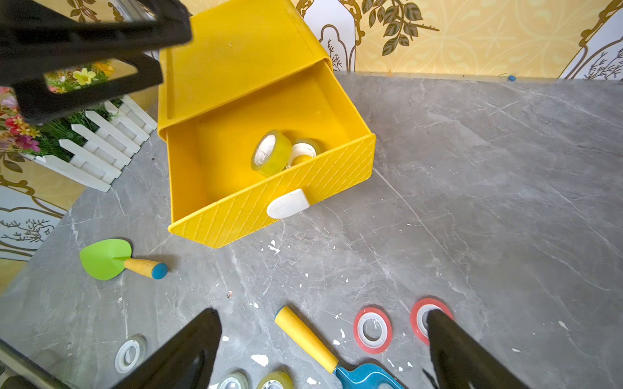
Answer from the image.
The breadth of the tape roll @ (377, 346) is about 2.0 inches.
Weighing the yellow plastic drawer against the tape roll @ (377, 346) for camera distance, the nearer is the yellow plastic drawer.
